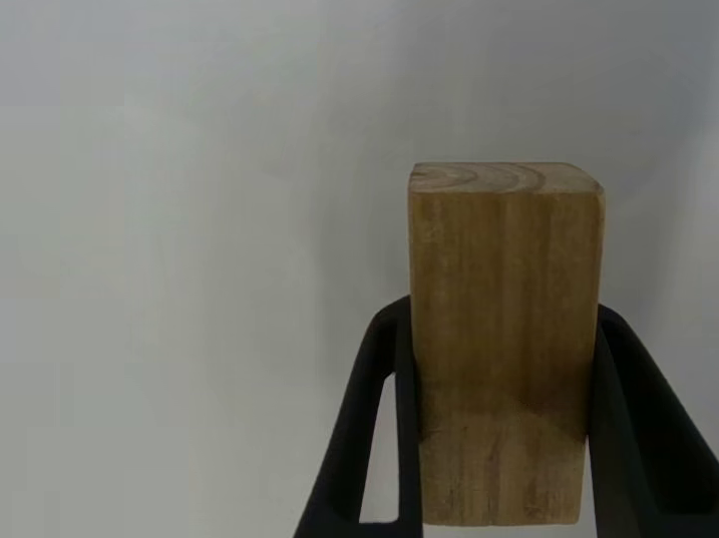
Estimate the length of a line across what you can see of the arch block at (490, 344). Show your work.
Actual size ~ 2.8 cm
Opposite edges: (413, 344), (594, 344)
Apparent size = 594 - 413 = 181 px
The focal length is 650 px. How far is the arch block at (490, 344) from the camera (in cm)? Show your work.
Depth = focal length * actual size / apparent size = 650 * 2.8 / 181 = 10.1 cm
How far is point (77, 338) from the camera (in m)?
0.143
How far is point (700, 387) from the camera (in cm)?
15.1
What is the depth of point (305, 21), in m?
0.116
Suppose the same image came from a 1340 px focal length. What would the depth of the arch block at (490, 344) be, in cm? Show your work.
Depth = focal length * actual size / apparent size = 1340 * 2.8 / 181 = 20.7 cm
